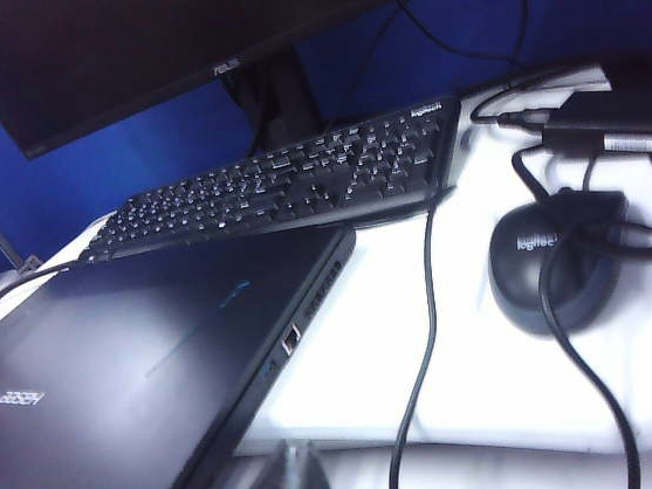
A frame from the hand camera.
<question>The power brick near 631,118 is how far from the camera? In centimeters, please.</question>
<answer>About 33.5 cm</answer>
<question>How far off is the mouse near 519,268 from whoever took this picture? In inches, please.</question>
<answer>About 9.7 in</answer>
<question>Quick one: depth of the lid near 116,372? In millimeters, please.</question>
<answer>About 340 mm</answer>
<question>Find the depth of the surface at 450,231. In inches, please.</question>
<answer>About 14.0 in</answer>
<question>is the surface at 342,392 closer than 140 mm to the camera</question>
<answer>No</answer>
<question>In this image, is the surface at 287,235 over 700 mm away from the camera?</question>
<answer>No</answer>
